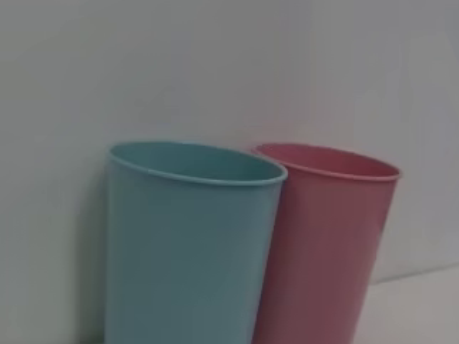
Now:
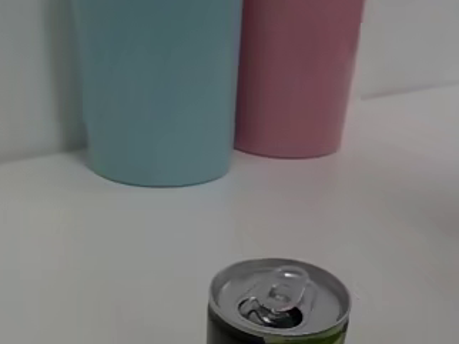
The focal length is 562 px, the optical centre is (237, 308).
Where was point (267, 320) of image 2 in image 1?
out of view
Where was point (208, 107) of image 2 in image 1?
[230, 336]
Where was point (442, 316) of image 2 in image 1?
out of view
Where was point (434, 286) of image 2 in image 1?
out of view
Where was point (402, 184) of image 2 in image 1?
out of view
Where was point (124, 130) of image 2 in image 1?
out of view
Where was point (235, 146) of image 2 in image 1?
out of view
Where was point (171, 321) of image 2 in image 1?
out of view
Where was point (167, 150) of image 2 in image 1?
out of view
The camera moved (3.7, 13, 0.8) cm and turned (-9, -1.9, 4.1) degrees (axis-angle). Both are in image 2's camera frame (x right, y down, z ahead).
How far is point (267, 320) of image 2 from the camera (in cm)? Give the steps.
In image 1: out of view, so can't triangulate
Estimated depth ~ 19.8 cm
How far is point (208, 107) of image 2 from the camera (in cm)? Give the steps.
In image 1: (230, 336)
Lens distortion: small
Without the rotation = (230, 336) rotated by (9, 1.9, -4.1) degrees = (248, 247)
Parallax in y = 247 - 107 = 140 px
Pixels from centre = 247 - 308 = -61 px
Depth = (focal length * move down - pixels from centre * move ahead) / parallax = (562 * 13 - (-61) * 0.8) / 140 = (7306 - (-48.8)) / 140 = 7354.8 / 140 = 52.5 cm
